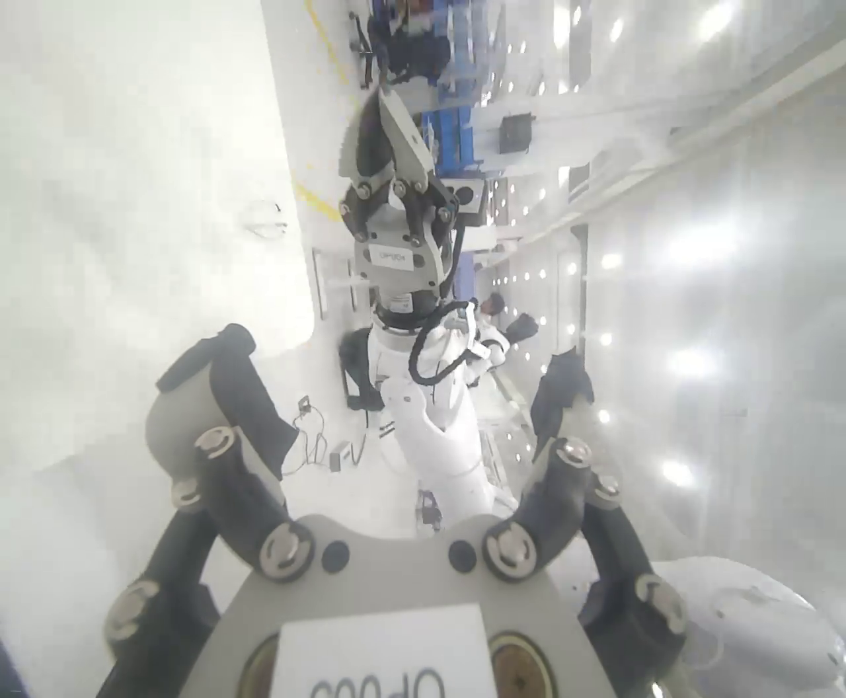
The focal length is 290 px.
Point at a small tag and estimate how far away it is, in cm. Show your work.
Pixel: (394, 258)
Edge pixels: (370, 254), (413, 260)
Apparent size = sqrt((413 - 370)**2 + (260 - 254)**2) = 43 px
Actual size ~ 3.3 cm
Distance from the camera = focal length * actual size / apparent size = 290 * 3.3 / 43 = 22.3 cm
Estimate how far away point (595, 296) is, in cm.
563.8
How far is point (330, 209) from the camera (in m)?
2.330
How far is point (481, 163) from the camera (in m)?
5.659
